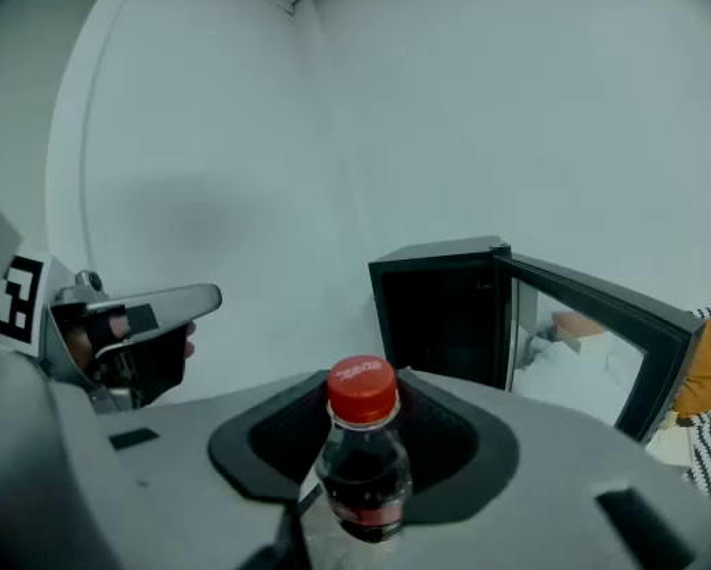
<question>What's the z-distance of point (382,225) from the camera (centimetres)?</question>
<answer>89.0</answer>
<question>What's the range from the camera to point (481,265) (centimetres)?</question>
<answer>44.3</answer>
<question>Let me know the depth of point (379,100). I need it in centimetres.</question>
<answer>69.8</answer>
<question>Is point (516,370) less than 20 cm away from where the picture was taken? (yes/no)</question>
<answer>No.</answer>
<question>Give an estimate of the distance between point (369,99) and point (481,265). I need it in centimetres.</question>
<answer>84.8</answer>
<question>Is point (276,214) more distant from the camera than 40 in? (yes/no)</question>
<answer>No.</answer>
